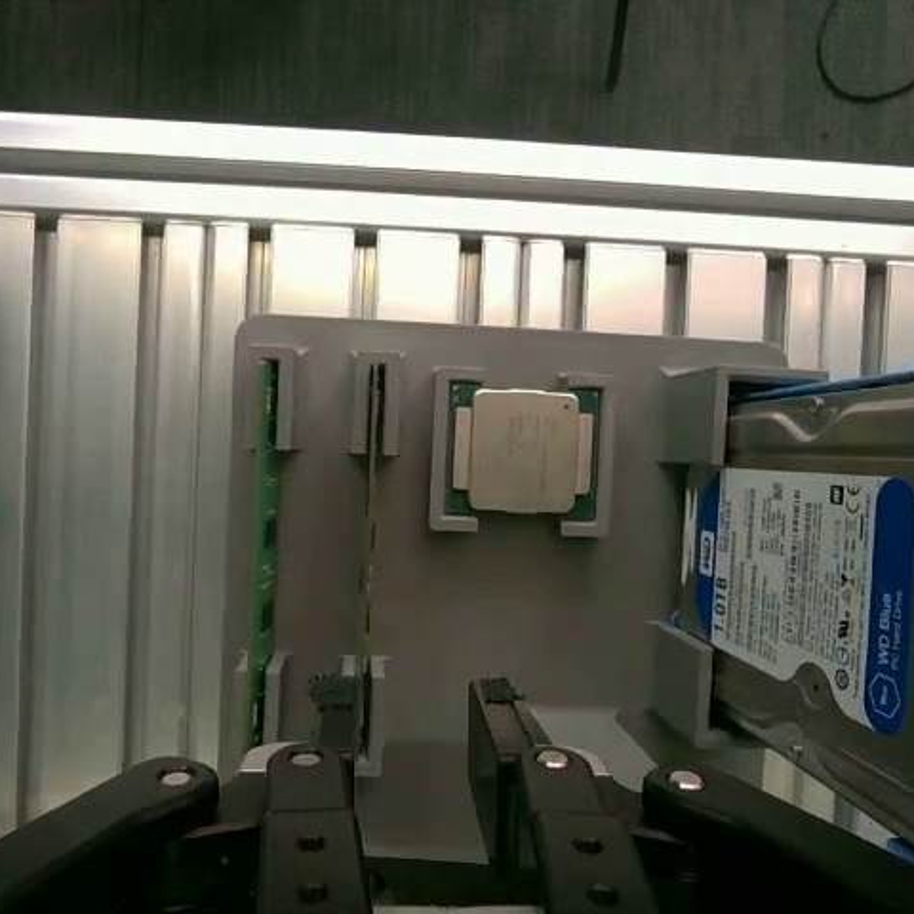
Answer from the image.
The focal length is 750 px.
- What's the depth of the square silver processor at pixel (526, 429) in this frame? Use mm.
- About 265 mm
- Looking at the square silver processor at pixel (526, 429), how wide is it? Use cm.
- About 3.9 cm
